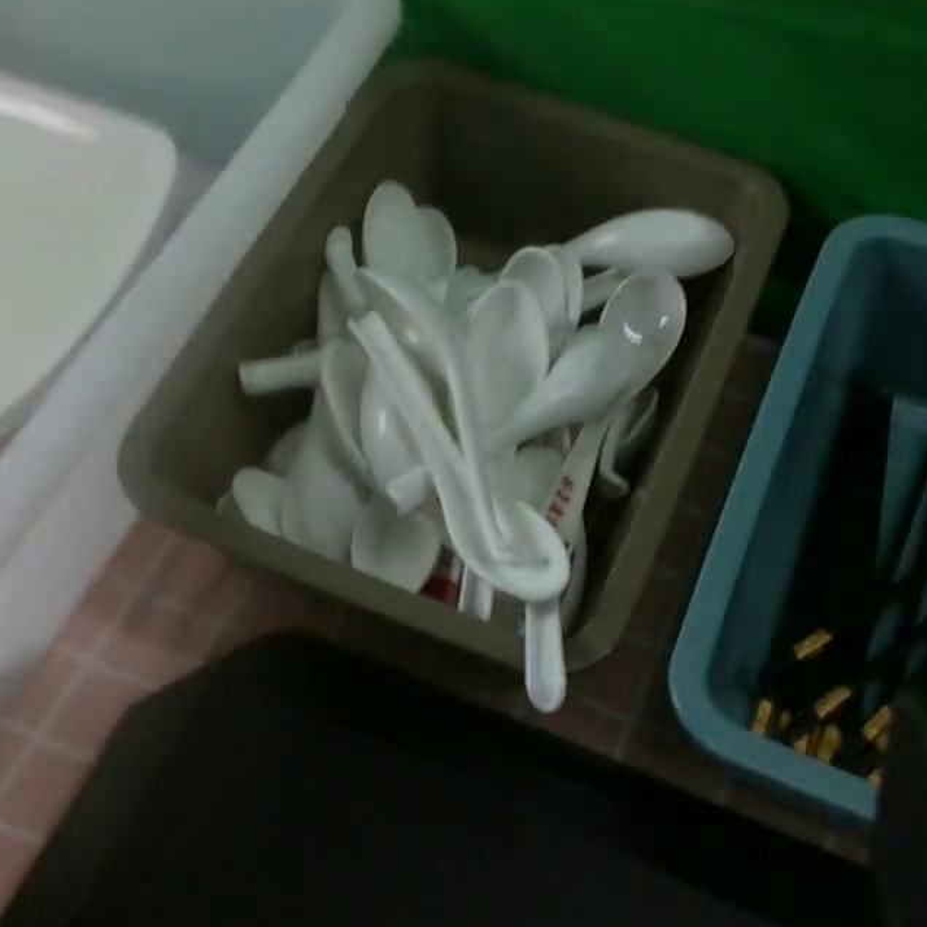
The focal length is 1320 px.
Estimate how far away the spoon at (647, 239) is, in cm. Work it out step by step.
True size ≈ 7.3 cm
Opposite edges: (584, 232), (734, 249)
Size in pixels = √((734 - 584)² + (249 - 232)²) = 151 px
Depth = focal length × true size / size in pixels = 1320 × 7.3 / 151 = 63.8 cm
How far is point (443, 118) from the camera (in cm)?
70.0
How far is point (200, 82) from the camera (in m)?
0.72
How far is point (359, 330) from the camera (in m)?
0.58
